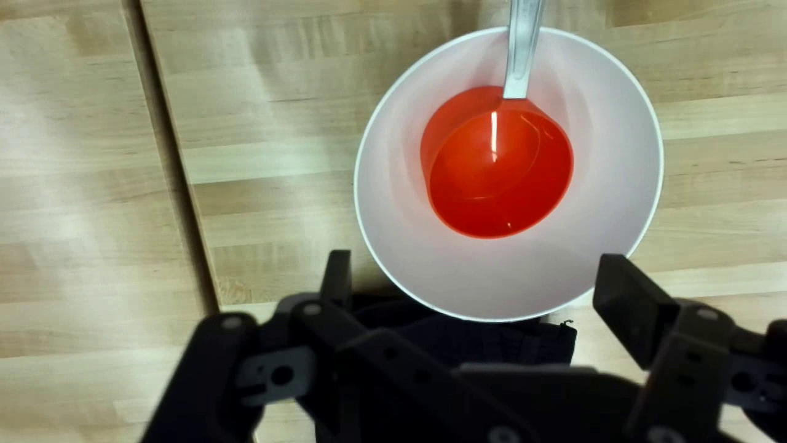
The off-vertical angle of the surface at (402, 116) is 32°.
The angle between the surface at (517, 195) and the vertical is 13°.
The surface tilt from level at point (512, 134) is 22°.
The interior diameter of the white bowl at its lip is 6.7 inches.
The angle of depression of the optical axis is 70°.
